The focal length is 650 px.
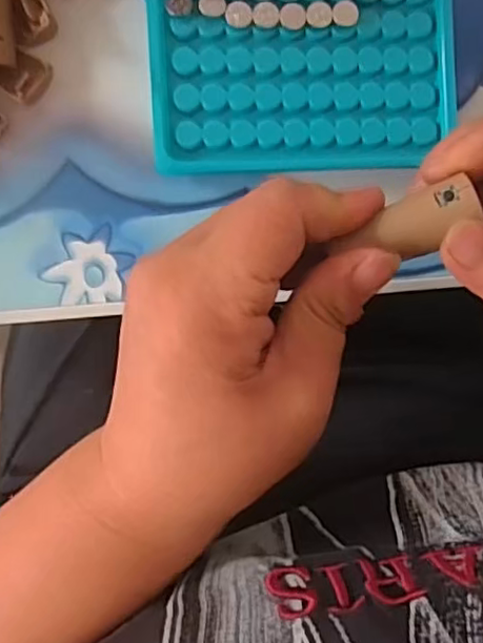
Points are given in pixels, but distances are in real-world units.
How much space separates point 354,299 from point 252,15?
14.2cm

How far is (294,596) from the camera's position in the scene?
8.08 inches

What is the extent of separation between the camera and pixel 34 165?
0.935 ft

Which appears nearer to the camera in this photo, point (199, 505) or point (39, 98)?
point (199, 505)

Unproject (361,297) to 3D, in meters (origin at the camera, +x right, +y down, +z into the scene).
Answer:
(0.037, -0.007, 0.201)

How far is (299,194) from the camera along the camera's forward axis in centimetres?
18.6

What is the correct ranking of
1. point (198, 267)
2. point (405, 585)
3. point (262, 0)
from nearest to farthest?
point (198, 267) → point (405, 585) → point (262, 0)

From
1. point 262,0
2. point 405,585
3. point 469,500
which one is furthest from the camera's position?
point 262,0

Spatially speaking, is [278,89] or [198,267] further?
[278,89]

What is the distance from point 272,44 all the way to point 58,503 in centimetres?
19.8

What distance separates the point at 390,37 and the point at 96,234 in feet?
0.52

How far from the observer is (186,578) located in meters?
0.22

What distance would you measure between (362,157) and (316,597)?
0.18m

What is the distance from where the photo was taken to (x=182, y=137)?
273mm

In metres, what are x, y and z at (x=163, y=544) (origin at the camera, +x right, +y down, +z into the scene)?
(-0.023, 0.067, 0.206)

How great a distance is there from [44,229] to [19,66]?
0.07 m

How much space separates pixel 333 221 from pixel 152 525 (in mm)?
106

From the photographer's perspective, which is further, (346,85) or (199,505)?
(346,85)

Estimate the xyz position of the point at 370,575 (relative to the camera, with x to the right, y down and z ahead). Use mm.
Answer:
(41, 79, 210)

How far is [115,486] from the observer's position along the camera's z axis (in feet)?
0.69

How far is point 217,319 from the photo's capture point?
7.03 inches

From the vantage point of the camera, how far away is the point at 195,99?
27.2 cm

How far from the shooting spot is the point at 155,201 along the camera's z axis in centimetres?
28.7
